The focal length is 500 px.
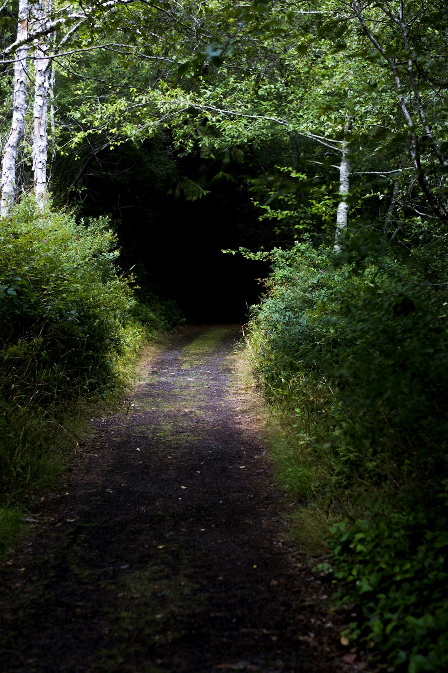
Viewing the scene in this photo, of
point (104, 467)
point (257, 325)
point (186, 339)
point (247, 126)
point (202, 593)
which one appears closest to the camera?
point (202, 593)

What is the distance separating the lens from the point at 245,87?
1372 centimetres

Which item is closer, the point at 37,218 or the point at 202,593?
the point at 202,593

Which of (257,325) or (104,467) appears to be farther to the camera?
(257,325)

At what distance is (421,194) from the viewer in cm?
636

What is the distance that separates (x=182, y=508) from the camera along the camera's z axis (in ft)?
15.2

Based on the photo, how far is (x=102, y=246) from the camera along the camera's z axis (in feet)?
36.8

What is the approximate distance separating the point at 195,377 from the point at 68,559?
7152mm

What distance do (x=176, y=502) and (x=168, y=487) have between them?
1.35 ft

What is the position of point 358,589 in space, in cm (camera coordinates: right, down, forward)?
(82, 153, 305)

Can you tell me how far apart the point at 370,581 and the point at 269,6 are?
5808 mm

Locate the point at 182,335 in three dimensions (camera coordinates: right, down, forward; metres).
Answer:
(-1.45, -0.02, 17.55)

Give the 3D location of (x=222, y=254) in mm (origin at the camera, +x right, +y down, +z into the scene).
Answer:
(-79, -4120, 25188)

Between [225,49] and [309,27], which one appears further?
[309,27]

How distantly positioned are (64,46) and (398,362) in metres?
7.91

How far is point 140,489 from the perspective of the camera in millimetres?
5086

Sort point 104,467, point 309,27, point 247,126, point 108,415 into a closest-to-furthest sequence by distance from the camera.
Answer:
point 309,27 → point 104,467 → point 108,415 → point 247,126

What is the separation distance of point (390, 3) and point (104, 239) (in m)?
7.20

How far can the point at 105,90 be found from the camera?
1570 cm

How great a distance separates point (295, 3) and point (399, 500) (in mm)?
4955

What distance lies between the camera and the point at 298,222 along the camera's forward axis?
58.3ft

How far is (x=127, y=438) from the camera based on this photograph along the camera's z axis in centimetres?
672

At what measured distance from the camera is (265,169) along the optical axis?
18734 mm
